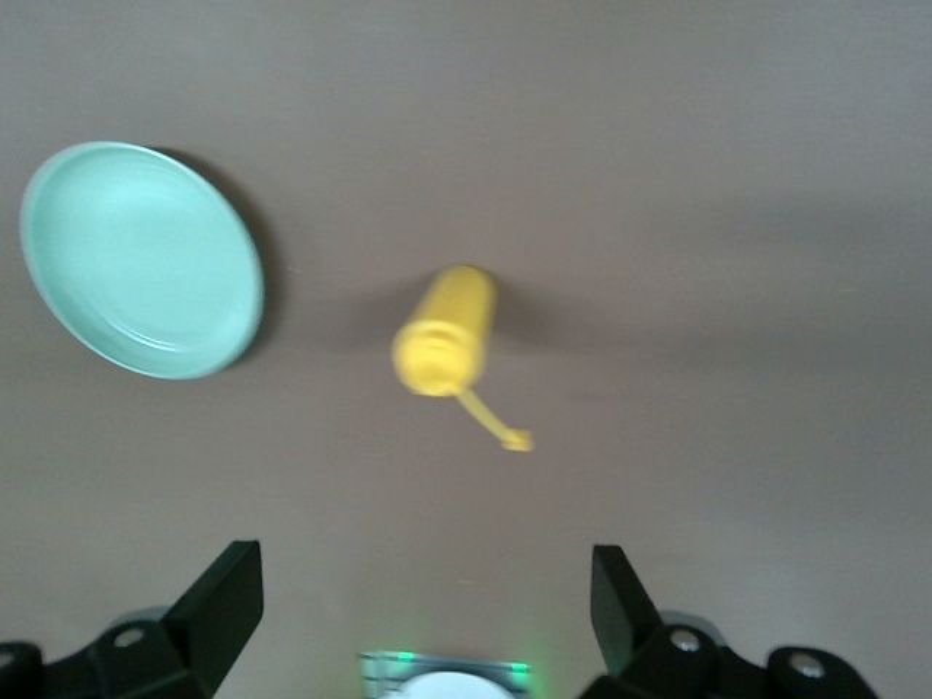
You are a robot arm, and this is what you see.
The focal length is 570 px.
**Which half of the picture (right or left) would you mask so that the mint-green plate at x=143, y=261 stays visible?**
Right.

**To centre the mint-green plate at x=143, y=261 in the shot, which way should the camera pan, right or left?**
Left.

